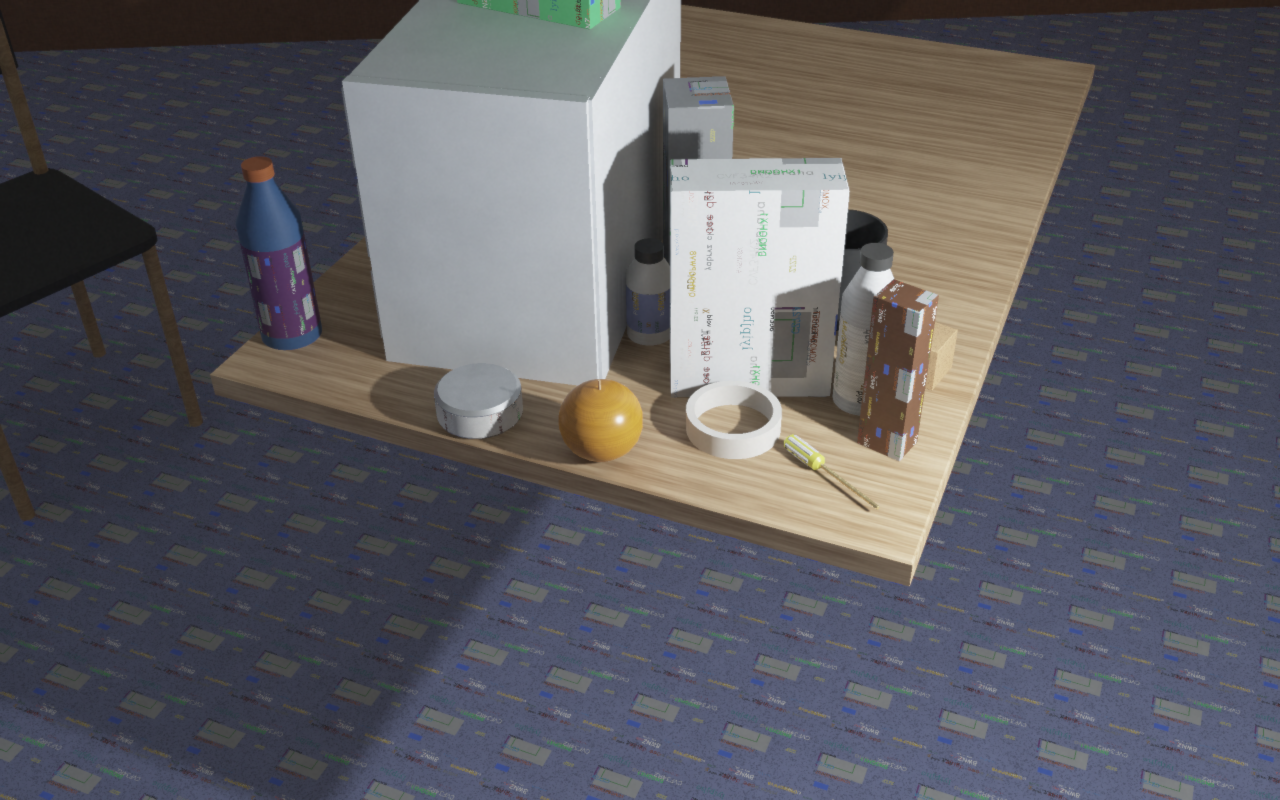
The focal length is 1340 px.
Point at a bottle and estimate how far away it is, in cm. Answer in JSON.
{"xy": [276, 260], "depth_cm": 134.9}
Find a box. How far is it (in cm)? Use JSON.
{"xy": [755, 272], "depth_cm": 125.1}
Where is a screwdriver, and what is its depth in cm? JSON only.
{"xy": [818, 462], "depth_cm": 124.1}
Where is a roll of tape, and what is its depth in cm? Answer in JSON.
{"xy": [733, 441], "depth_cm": 125.2}
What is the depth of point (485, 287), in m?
1.311
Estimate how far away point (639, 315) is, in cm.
139.3
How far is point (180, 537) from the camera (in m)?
2.534
